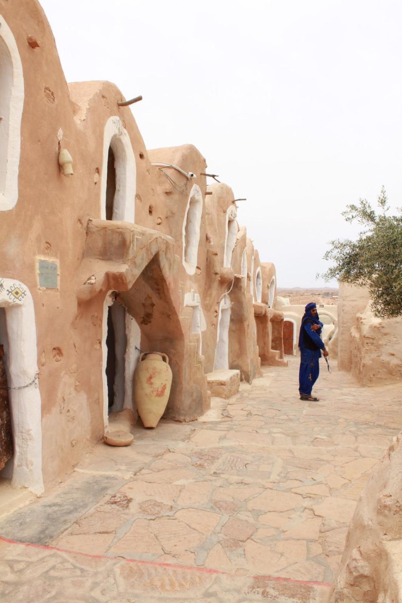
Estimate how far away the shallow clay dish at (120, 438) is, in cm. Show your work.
Opposite edges: (103, 438), (133, 438)
True size ≈ 37.6 cm
Size in the image = 133 − 103 = 30 px
Focal length ≈ 470 px
Depth = focal length × true size ÷ size in the image = 470 × 37.6 ÷ 30 = 589.1 cm
